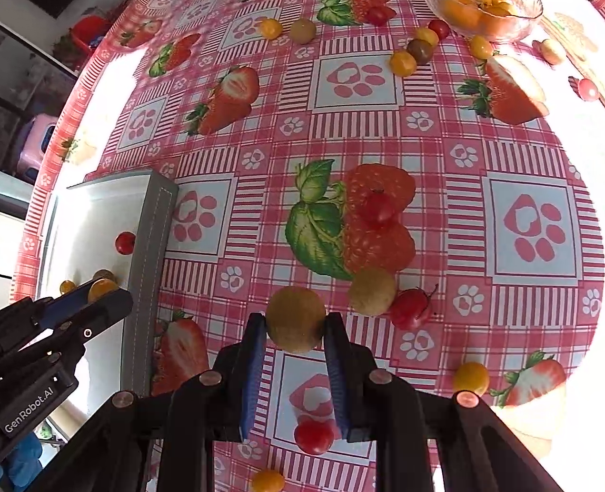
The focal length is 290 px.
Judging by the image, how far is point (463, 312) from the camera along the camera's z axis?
15.1 cm

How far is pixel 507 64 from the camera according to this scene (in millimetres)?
170

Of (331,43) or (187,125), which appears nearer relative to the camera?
(331,43)

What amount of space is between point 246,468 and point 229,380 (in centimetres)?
15.6

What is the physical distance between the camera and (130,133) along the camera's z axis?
0.983 ft

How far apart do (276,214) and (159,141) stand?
6.82 inches

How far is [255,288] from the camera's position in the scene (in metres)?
0.20

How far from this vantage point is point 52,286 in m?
0.27

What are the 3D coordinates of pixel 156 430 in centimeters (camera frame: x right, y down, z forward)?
(-3.8, 4.8, 5.8)

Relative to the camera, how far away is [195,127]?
257 millimetres

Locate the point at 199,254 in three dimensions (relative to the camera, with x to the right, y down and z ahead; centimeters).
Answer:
(-8.0, 0.6, 21.9)

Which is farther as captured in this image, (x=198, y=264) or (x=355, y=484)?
(x=198, y=264)

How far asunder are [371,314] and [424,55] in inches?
7.90

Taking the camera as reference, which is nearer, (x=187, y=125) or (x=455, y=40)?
(x=455, y=40)

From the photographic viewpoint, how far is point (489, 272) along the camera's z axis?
15.1cm

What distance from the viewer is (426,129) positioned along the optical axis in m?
0.18

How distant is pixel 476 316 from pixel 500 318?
0.02 metres

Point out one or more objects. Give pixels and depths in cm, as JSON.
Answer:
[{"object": "tan fruit", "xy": [372, 292], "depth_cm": 15.2}, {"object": "brownish-green fruit", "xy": [296, 318], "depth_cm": 11.2}, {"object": "tray", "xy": [148, 253], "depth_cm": 21.0}]
